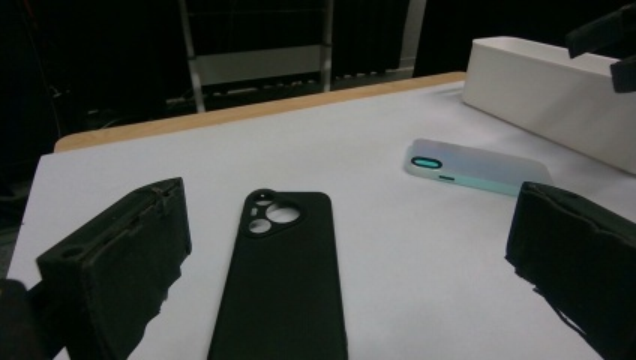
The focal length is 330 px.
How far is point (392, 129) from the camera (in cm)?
44.3
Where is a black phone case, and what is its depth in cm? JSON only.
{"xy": [281, 318], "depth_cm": 19.6}
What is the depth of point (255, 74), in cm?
179.5
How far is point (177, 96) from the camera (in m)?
1.886
